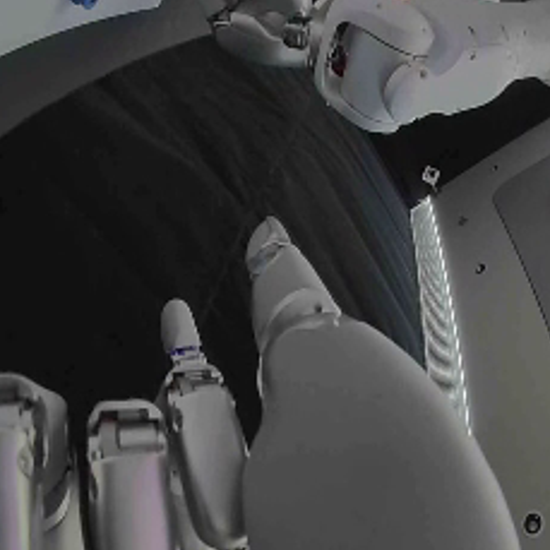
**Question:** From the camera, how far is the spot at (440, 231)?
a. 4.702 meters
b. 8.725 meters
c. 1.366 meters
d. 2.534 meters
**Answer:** d. 2.534 meters

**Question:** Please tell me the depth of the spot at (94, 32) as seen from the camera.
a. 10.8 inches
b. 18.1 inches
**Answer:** a. 10.8 inches

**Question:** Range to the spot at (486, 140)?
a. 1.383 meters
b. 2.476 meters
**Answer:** b. 2.476 meters

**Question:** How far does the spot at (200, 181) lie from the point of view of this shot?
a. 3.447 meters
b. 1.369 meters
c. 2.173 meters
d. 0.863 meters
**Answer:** d. 0.863 meters

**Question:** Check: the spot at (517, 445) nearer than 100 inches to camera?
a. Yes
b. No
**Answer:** a. Yes

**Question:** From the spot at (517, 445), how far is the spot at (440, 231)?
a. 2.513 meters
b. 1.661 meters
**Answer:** b. 1.661 meters

